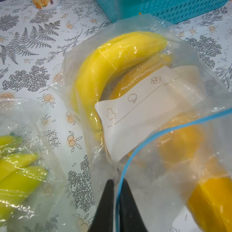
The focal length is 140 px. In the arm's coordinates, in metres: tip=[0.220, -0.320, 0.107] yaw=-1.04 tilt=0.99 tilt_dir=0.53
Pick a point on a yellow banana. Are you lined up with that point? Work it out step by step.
Yellow banana: at (107, 68)
Spot straight below the gripper: (114, 185)
Gap right in the image ≈ -0.008 m
Gap up in the image ≈ 0.118 m
Image right, in the arm's axes = (cos(yaw), sin(yaw)) = (cos(-1.04), sin(-1.04)) = (0.506, -0.862)
Image up, in the arm's axes = (-sin(yaw), cos(yaw)) = (0.862, 0.506)
Move = gap right × image right + gap up × image up = -0.008 × (0.506, -0.862) + 0.118 × (0.862, 0.506) = (0.098, 0.067) m
Target = tip + move = (0.220, -0.320) + (0.098, 0.067) = (0.318, -0.253) m
Distance to move = √(0.098² + 0.067²) = 0.119 m
Lined up (within 0.02 m)? 0.119 ≥ 0.02, so no
